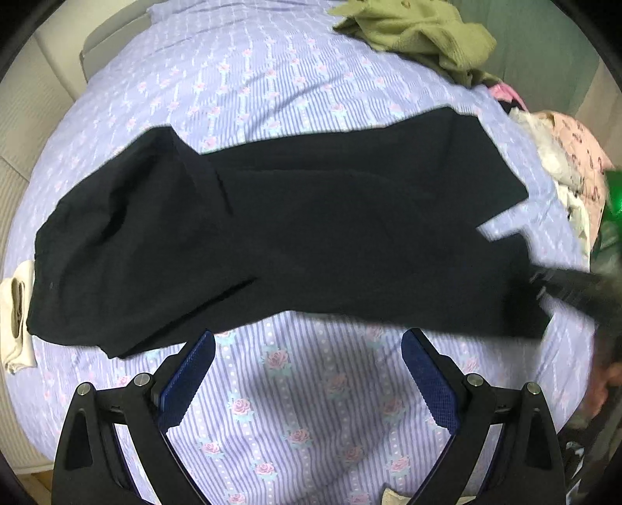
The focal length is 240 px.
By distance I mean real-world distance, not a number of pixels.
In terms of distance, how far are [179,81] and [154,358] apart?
0.551 meters

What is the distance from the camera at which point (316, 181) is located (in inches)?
10.13

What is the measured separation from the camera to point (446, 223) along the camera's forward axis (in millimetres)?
241

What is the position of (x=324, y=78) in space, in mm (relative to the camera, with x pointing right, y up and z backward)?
(31, 333, -332)

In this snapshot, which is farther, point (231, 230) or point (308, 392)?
point (231, 230)

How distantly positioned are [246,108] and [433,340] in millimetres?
406

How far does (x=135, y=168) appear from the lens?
0.225 metres

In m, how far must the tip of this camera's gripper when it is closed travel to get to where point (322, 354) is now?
0.097

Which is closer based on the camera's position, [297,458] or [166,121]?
[297,458]

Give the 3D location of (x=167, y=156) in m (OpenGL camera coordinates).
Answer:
(-0.178, 0.136, -0.243)

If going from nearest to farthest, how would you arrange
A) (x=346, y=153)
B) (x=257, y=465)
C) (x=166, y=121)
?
(x=257, y=465) < (x=346, y=153) < (x=166, y=121)

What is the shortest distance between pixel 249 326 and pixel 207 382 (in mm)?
78

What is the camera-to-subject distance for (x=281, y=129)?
0.293 meters

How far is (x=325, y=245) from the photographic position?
0.782 ft

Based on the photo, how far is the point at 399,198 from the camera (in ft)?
0.808

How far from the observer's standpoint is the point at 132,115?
0.340 m

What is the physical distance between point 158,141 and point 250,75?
0.845ft

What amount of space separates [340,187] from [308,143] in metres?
0.079

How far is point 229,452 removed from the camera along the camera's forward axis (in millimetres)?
186

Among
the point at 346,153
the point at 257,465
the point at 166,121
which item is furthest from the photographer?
the point at 166,121

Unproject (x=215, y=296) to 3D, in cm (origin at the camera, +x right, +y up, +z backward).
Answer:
(-9.0, -3.2, -22.0)

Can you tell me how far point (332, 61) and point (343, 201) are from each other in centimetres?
35.9

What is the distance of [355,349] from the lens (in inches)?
8.33

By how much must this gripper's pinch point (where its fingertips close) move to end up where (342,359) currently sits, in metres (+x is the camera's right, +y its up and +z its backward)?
(0.033, -0.055, -0.079)

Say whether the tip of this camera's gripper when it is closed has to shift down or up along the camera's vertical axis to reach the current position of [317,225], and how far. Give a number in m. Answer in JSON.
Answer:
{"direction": "up", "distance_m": 0.074}

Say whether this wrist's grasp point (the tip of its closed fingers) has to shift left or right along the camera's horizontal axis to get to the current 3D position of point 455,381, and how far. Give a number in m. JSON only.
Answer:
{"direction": "right", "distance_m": 0.052}
